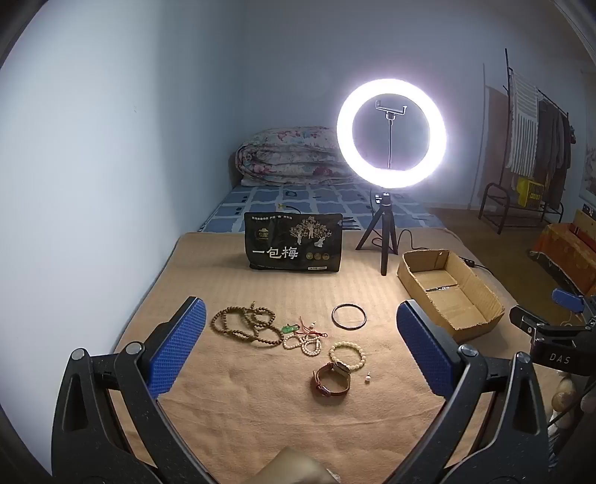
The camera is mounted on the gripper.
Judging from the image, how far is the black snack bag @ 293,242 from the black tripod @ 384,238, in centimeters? ~23.3 centimeters
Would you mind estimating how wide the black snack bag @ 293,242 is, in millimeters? ~144 millimeters
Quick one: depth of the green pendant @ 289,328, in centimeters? ~41.4 centimeters
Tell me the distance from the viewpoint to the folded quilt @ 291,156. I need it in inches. ~48.5 inches
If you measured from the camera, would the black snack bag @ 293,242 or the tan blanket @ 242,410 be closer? The tan blanket
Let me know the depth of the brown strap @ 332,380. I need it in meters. ~0.314 meters
